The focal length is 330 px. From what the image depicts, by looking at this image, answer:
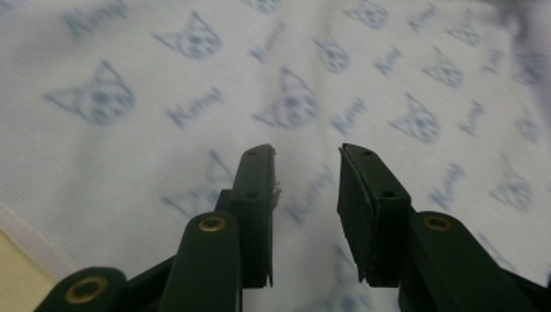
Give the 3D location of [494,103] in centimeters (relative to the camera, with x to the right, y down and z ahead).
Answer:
(14.2, -3.4, 20.9)

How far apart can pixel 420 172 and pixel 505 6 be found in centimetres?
21.4

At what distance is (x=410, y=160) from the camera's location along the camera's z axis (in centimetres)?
16.6

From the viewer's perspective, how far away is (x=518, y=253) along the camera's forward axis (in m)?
0.160

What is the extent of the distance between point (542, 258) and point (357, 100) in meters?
0.123

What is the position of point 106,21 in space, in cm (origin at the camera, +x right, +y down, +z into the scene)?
(-7.9, -6.3, 15.0)

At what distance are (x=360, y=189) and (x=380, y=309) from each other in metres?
0.053

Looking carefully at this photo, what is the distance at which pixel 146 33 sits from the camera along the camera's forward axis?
15.4cm

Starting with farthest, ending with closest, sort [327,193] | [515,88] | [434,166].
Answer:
1. [515,88]
2. [434,166]
3. [327,193]

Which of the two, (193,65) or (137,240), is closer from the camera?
(137,240)

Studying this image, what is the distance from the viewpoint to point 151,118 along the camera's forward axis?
0.136 m

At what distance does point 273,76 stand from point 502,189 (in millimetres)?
138

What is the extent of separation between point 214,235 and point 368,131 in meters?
0.120

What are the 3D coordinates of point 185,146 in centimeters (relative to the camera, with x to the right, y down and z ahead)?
(-3.7, -0.4, 13.4)

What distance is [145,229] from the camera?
0.116 metres

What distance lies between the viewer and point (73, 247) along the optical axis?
0.107 metres

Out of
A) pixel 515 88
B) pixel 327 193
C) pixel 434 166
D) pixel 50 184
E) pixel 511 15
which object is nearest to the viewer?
pixel 50 184

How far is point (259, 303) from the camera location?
0.114m

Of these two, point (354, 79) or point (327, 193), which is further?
point (354, 79)

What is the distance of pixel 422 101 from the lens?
0.621ft

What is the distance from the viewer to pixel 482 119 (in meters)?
0.198

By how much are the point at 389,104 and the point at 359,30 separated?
56 millimetres
